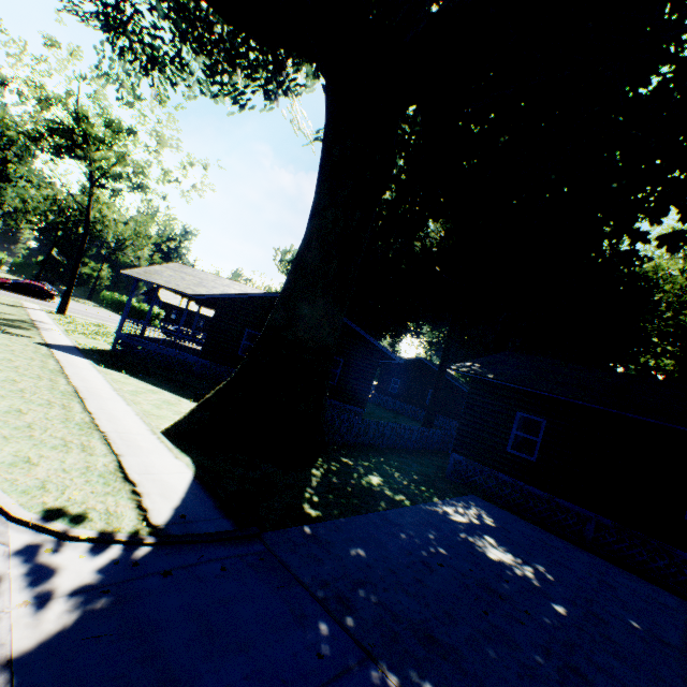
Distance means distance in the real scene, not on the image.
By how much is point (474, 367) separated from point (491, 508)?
5397mm

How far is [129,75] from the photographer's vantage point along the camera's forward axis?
2312 centimetres

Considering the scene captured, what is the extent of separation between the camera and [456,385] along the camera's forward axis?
3528cm

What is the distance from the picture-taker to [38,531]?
4387mm

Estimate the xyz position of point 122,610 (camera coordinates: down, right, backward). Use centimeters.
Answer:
(283, -234, -364)

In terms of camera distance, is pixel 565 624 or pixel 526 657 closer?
pixel 526 657

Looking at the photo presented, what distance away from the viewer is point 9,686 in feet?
8.86

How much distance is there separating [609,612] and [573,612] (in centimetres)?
119

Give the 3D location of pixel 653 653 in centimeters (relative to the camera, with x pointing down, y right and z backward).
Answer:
(551, 551, -611)

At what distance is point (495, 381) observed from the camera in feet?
43.0

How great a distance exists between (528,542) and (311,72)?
2365 centimetres

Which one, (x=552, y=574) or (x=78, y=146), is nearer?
(x=552, y=574)

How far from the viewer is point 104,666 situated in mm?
3049

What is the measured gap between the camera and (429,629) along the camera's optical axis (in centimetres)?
490

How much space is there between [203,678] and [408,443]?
51.0 ft

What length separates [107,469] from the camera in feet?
20.6

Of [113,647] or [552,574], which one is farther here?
[552,574]

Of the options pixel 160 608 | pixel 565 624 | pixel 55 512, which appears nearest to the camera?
pixel 160 608

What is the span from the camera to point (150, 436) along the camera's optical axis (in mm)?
8539

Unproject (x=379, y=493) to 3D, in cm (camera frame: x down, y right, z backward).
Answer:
(435, 104, -997)

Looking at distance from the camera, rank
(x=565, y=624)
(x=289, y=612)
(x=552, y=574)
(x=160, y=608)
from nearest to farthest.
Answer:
(x=160, y=608)
(x=289, y=612)
(x=565, y=624)
(x=552, y=574)

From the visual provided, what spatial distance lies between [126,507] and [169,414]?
6184 millimetres

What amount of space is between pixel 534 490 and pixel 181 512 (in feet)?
39.1
